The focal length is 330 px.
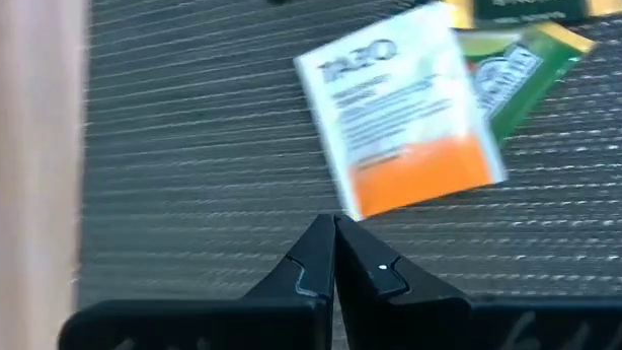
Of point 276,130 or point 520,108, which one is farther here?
point 276,130

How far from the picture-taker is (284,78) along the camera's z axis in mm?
167

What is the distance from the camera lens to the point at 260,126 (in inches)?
6.59

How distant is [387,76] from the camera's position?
149 mm

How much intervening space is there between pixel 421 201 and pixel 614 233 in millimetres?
70

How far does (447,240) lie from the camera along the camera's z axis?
0.457 ft

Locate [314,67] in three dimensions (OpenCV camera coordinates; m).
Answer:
(0.002, -0.052, 0.159)

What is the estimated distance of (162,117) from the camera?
183 millimetres

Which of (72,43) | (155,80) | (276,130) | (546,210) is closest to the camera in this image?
(546,210)

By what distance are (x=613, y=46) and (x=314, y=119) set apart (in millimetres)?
123

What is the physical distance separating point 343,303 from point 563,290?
95 millimetres

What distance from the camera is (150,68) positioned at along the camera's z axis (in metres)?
0.19

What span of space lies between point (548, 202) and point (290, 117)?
0.12m

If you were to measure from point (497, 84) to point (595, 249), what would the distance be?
0.240 ft

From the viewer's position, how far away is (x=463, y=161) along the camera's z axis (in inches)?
5.40

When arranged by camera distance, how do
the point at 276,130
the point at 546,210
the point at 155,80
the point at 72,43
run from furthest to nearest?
the point at 72,43 > the point at 155,80 > the point at 276,130 > the point at 546,210

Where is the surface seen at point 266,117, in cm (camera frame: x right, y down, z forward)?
(-2.2, -2.9, 16.7)

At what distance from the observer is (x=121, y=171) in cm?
18.7

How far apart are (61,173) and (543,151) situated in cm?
25.7

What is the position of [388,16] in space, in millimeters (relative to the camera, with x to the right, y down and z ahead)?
(37, -75, 156)

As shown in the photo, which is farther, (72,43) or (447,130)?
(72,43)

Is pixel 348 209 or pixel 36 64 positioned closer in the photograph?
pixel 348 209

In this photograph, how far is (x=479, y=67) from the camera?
140mm
